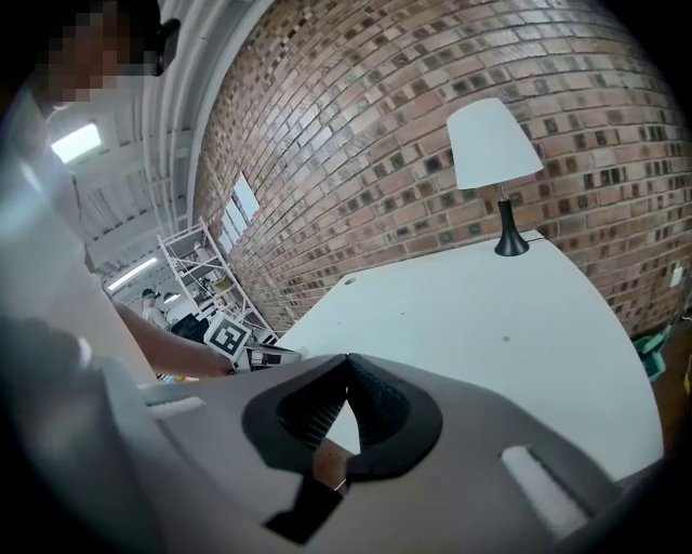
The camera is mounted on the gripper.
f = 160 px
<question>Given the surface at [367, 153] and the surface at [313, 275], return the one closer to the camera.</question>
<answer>surface at [367, 153]</answer>
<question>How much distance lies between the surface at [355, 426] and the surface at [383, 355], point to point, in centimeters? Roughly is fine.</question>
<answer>13</answer>
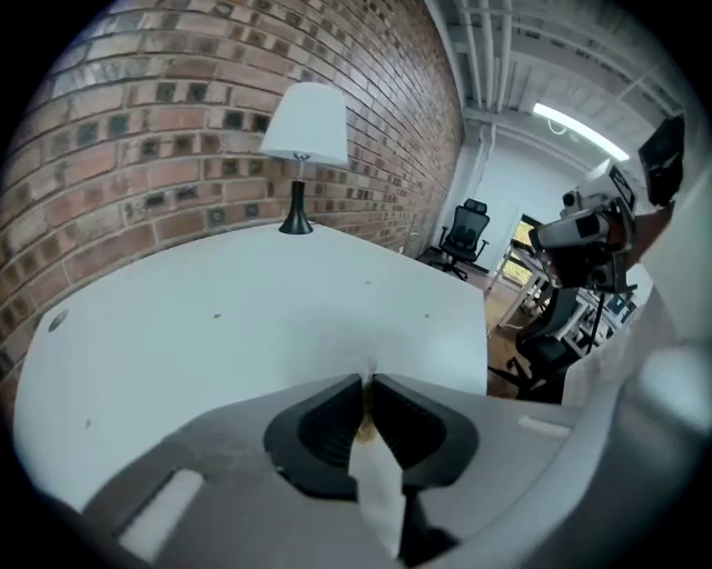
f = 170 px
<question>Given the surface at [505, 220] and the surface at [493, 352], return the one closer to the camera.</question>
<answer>surface at [493, 352]</answer>
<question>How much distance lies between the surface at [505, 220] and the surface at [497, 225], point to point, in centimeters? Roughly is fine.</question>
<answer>16</answer>
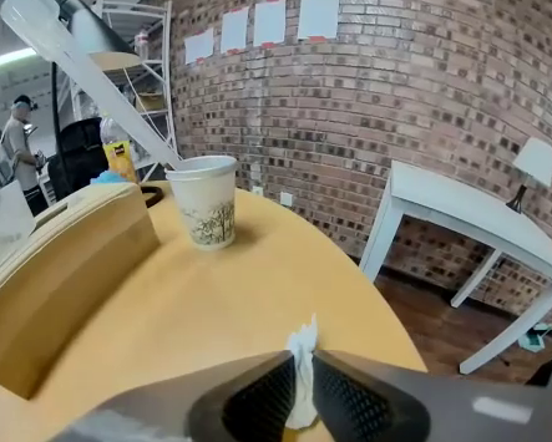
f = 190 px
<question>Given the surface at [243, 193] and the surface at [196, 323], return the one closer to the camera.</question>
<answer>surface at [196, 323]</answer>
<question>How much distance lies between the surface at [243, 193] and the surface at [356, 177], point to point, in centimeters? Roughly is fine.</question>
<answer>88</answer>
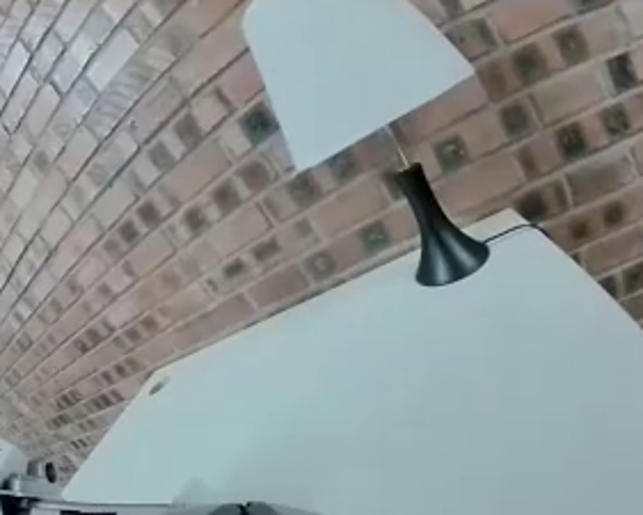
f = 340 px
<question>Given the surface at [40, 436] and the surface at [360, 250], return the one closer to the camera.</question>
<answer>surface at [360, 250]</answer>
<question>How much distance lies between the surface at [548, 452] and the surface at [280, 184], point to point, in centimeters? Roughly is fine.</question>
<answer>48</answer>
